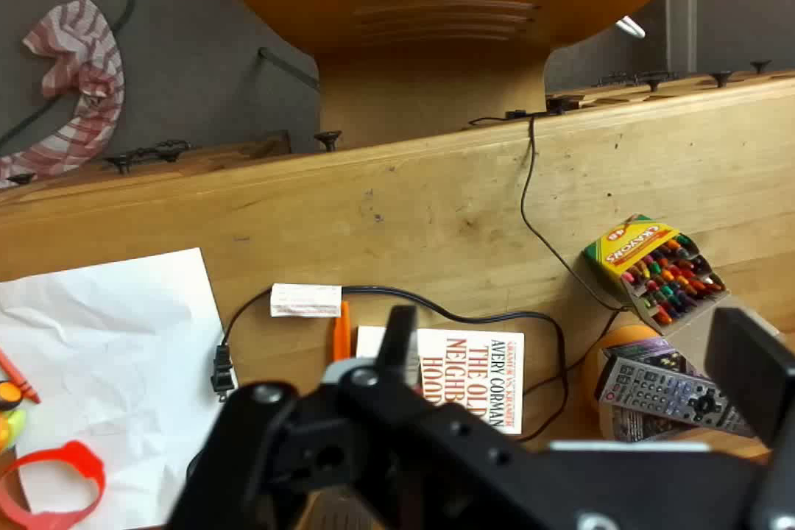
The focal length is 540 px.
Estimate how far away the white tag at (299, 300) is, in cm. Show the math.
Actual size ~ 6.7 cm
Edges: (270, 300), (341, 301)
Size in the image = sqrt((341 - 270)**2 + (301 - 300)**2) = 71 px
Depth = focal length * actual size / size in the image = 540 * 6.7 / 71 = 51.0 cm
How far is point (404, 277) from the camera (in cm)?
55.6
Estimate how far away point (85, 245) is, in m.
0.492
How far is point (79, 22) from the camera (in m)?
1.049
